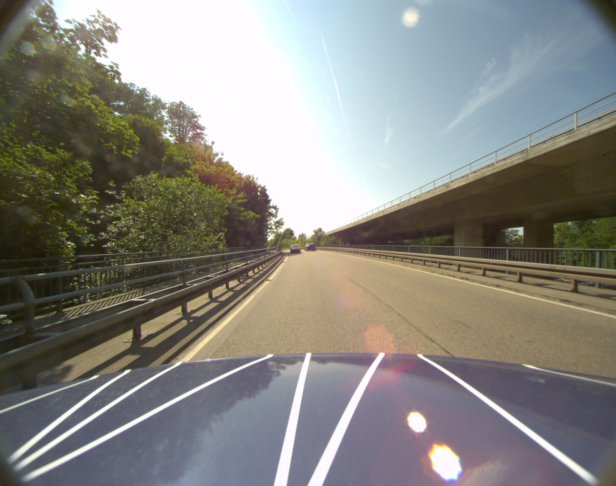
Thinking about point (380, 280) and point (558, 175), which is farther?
point (558, 175)

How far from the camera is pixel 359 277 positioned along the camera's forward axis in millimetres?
10300

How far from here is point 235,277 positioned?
7233 mm

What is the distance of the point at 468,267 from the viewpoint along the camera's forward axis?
26.9ft

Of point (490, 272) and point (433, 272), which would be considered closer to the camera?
point (490, 272)

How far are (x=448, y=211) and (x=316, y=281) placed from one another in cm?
2592

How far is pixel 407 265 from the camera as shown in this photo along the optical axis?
13.3 m

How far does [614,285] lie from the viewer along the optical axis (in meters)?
4.35

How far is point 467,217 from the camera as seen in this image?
25.5 m

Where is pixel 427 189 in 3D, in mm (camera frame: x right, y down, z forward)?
(13864, -6586, 25296)

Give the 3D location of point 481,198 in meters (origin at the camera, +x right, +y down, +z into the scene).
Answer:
(18.08, -4.97, 22.71)

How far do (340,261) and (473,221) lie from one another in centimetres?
1935

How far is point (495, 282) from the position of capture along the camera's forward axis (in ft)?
24.5

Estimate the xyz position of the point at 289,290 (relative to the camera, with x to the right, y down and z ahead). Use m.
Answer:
(-0.73, 1.65, 7.90)

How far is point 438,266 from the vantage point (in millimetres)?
10638

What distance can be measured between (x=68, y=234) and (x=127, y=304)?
234 centimetres

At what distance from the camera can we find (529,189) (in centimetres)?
1849

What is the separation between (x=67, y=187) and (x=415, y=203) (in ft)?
97.3

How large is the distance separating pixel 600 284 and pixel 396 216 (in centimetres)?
3398

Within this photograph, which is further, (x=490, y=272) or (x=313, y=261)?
(x=313, y=261)

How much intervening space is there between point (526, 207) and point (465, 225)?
688cm

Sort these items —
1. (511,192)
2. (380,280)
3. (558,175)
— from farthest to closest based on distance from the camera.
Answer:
(511,192) → (558,175) → (380,280)

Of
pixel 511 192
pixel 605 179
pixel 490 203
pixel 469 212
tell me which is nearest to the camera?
pixel 605 179
